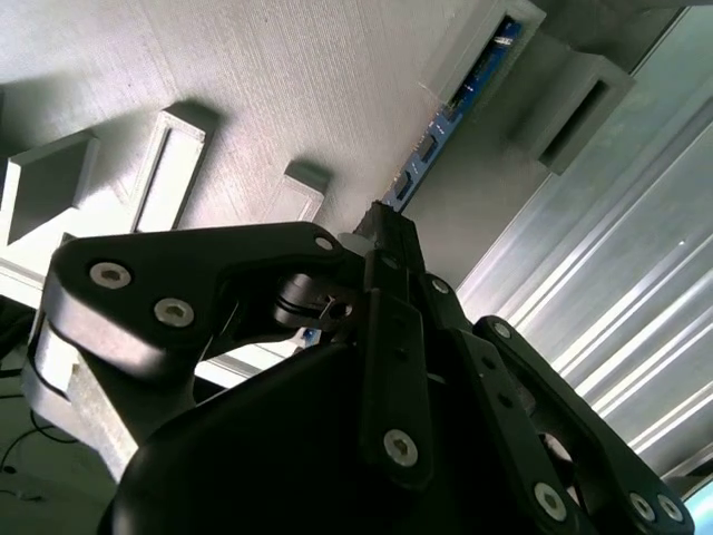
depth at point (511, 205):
0.18m
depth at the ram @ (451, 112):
0.14m
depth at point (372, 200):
0.17m
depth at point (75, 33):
0.15m
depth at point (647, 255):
0.19m
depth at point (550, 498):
0.07m
